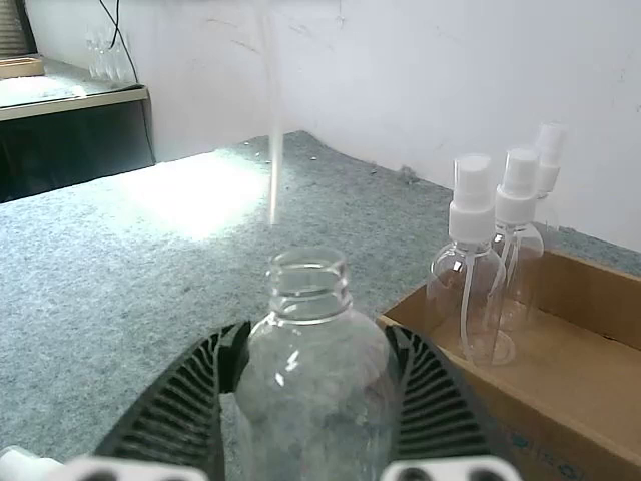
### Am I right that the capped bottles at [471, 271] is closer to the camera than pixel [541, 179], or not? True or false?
true

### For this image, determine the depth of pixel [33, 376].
11.7 inches

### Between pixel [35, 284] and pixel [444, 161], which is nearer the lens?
pixel [35, 284]

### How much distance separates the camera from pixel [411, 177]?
22.9 inches

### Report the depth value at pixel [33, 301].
14.5 inches

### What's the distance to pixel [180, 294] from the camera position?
14.8 inches

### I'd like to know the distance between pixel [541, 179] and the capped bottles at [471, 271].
3.3 inches

